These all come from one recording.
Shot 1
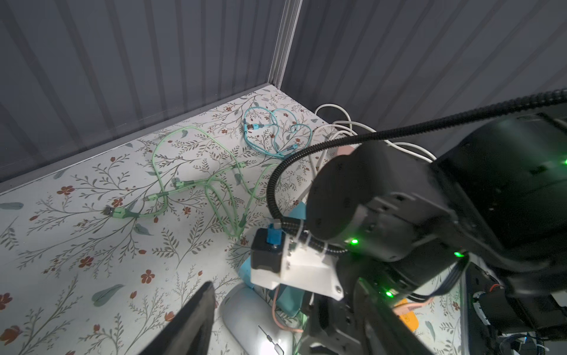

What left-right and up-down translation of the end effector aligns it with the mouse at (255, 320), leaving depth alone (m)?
0.038 m left; 0.188 m down
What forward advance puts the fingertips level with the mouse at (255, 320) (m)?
roughly 0.092 m
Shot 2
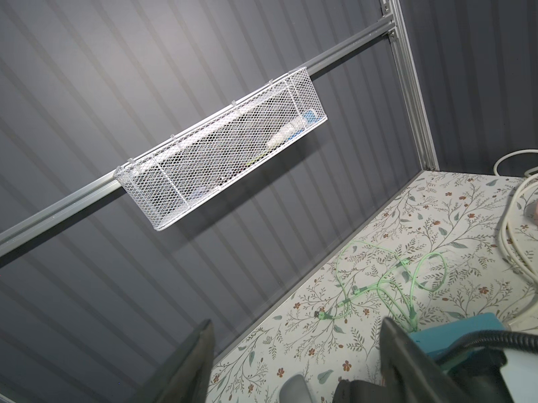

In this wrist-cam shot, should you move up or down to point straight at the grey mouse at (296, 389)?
down
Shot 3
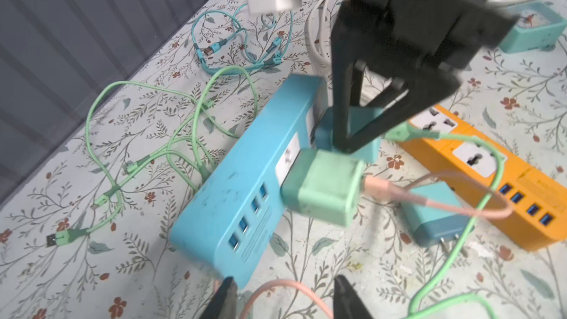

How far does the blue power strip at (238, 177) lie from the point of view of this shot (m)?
roughly 0.138 m
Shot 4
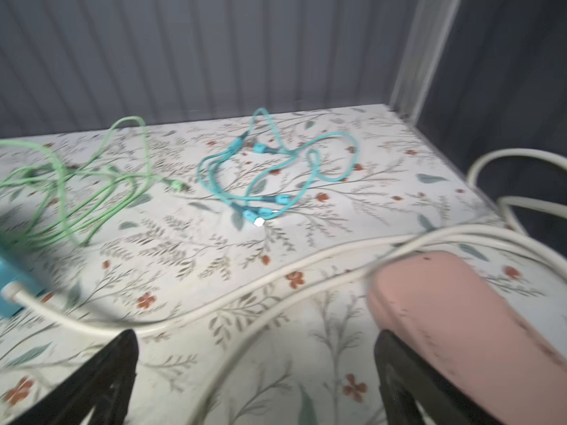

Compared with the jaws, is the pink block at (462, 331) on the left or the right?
right
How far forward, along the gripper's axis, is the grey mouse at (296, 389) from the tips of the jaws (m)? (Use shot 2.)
roughly 0.155 m
